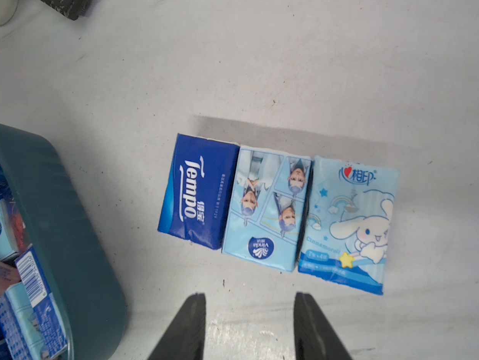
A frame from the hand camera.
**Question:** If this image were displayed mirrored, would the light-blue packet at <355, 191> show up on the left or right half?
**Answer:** left

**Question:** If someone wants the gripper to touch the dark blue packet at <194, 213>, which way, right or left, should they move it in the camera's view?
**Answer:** left

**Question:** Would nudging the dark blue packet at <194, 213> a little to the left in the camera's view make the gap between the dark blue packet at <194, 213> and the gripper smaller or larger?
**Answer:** larger

